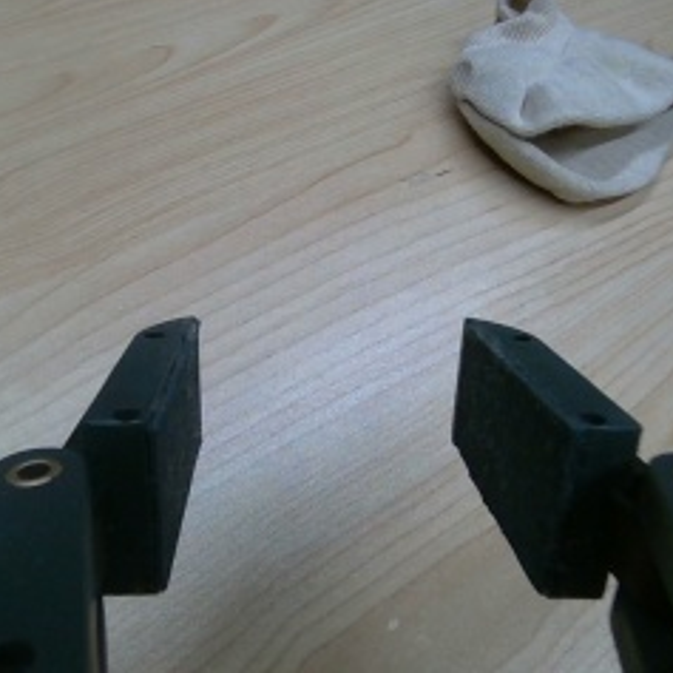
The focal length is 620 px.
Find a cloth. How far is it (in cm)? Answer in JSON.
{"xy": [572, 97], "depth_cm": 19.4}
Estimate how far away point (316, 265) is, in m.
0.185
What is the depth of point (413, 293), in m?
0.180
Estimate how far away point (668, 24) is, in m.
0.275
